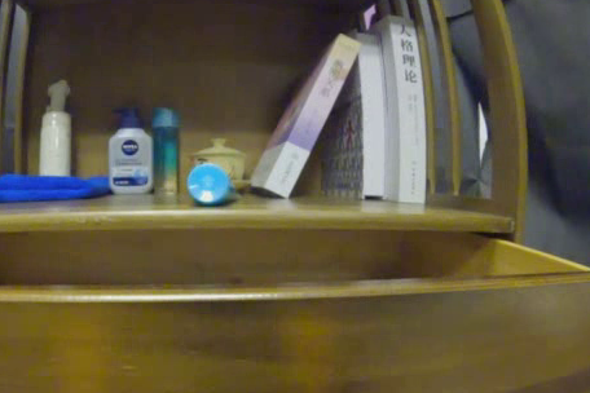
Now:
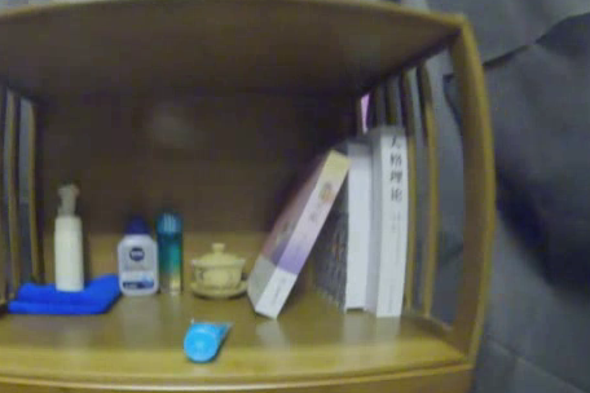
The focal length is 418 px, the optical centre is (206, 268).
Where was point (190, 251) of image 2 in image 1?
[188, 149]
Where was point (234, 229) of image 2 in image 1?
[237, 128]
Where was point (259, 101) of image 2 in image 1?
[265, 4]
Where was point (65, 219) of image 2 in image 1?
[53, 115]
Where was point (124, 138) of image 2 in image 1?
[116, 38]
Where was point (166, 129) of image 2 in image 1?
[165, 35]
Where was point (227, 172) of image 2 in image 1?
[230, 71]
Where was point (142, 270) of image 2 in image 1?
[135, 165]
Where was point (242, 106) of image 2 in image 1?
[247, 8]
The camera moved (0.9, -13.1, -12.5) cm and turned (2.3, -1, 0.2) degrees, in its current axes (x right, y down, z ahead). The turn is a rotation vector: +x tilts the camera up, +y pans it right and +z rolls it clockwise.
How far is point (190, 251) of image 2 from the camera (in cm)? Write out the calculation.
Same point in image 1: (188, 149)
Lens distortion: too large to triangulate
Depth by eye ≈ 73.6 cm
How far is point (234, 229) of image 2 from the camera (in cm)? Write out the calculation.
Same point in image 1: (237, 128)
Lens distortion: too large to triangulate
Depth by eye ≈ 72.8 cm
